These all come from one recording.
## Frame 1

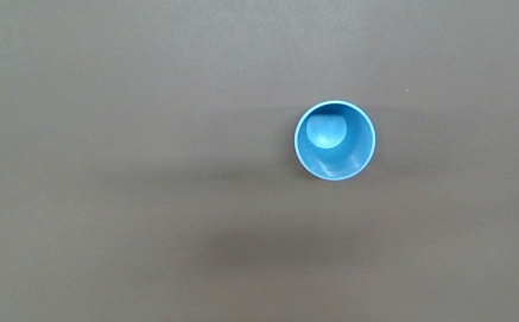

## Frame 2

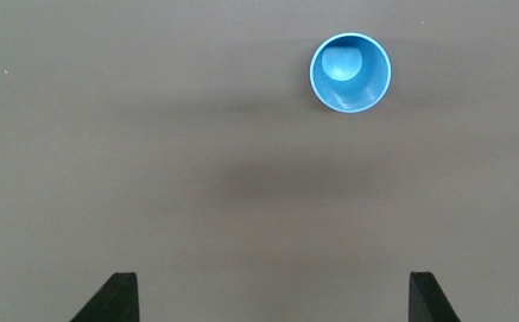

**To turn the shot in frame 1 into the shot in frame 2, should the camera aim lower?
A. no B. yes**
B

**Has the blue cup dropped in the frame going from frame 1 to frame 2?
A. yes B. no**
B

